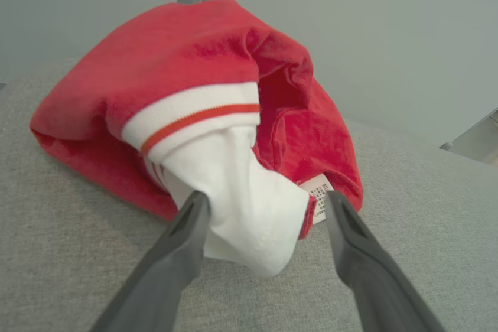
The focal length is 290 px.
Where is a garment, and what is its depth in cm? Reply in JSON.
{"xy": [189, 108], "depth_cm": 10.3}
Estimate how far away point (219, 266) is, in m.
0.160
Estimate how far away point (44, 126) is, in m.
0.148
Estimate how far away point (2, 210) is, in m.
0.149
